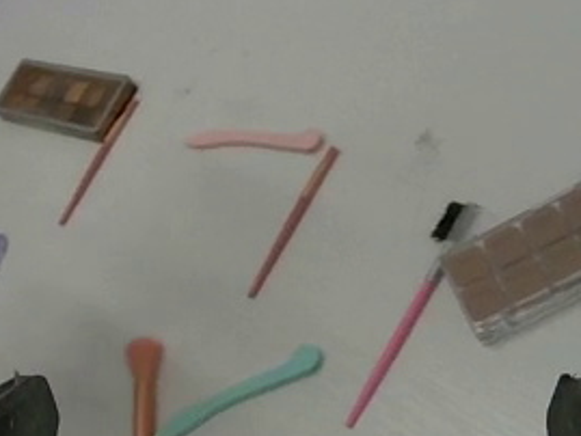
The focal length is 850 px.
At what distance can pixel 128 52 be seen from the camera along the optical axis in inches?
25.61

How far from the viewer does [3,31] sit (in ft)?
2.448

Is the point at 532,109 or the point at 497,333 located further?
the point at 532,109

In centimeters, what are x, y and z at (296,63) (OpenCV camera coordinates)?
(0.5, -10.0, 56.5)

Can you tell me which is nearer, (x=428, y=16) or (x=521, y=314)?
(x=521, y=314)

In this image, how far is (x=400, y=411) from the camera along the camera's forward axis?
412 mm

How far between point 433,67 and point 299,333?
17.8 cm

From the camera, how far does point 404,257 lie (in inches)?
17.89

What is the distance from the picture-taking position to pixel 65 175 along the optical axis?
0.613m

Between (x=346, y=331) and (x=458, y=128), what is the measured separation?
13.1 cm

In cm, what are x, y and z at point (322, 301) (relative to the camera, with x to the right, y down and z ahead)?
(1.8, 4.6, 46.4)

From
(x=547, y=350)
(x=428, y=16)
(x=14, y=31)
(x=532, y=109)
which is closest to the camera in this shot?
(x=547, y=350)

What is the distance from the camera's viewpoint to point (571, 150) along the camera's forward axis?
441 mm

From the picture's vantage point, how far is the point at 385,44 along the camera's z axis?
536mm

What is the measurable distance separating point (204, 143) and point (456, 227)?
19.3cm

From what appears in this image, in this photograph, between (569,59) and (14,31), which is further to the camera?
(14,31)

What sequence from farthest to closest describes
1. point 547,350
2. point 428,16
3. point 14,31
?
point 14,31, point 428,16, point 547,350

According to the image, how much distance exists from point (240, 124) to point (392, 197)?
131 mm

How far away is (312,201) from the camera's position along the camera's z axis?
502 mm

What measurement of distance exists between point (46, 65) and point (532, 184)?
16.00 inches

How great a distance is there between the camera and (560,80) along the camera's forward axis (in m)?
0.466

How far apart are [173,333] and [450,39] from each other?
0.787ft

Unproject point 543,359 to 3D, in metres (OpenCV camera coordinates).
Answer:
(0.118, 0.066, 0.393)
